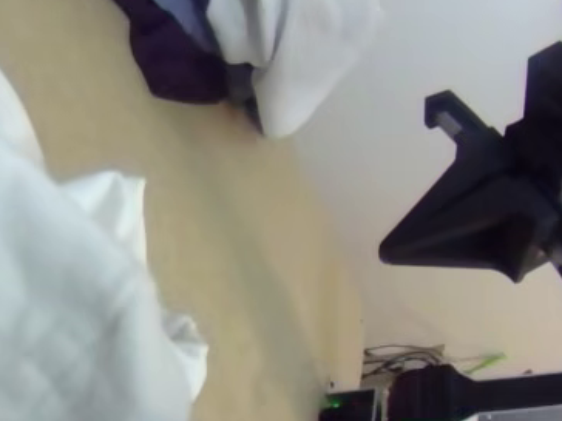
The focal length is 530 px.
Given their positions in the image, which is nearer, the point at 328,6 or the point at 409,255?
the point at 409,255

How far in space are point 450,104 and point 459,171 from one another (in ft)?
0.22

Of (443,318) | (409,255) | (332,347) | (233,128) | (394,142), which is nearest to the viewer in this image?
(409,255)

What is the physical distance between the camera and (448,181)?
25.6 cm

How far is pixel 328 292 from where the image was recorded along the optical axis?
1.979 ft

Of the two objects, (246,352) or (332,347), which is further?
(332,347)

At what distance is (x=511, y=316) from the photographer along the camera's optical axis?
1.92 metres

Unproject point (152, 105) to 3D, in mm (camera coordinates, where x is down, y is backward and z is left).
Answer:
(-71, -347, 83)

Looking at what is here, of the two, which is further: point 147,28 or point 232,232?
point 232,232

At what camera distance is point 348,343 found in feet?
2.11

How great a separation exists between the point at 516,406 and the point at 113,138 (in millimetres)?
406

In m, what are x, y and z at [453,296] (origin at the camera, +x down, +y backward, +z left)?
(0.296, -1.956, -0.673)

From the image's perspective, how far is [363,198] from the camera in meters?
1.87

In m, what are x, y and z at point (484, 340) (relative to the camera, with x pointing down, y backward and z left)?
(0.466, -1.999, -0.844)

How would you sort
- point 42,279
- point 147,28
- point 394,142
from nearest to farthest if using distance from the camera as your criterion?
point 42,279, point 147,28, point 394,142

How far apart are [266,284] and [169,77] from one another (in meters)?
0.19

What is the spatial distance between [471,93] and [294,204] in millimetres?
1232

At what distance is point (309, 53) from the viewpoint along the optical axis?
0.42m

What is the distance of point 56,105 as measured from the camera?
0.840 ft

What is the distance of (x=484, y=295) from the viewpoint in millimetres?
1915

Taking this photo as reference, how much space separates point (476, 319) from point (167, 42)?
74.70 inches

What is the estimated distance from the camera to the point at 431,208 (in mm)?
251
